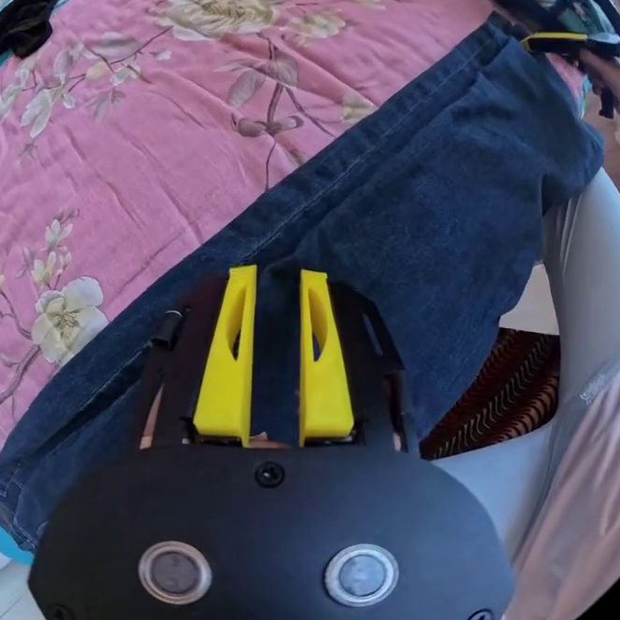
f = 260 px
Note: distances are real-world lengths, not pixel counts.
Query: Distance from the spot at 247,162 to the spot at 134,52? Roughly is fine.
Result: Somewhere around 0.23m.
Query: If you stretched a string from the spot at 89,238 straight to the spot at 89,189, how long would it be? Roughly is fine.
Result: 0.05m or so.
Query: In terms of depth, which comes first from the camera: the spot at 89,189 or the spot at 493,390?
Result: The spot at 89,189, I think.
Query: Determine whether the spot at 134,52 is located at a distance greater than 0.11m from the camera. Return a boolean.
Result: true
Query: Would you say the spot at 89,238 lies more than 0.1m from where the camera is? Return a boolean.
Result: true
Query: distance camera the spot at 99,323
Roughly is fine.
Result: The spot at 99,323 sits about 0.16m away.
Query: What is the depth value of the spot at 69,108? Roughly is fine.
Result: I'd say 0.15m.
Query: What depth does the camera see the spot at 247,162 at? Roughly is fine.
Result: It's roughly 0.17m from the lens.
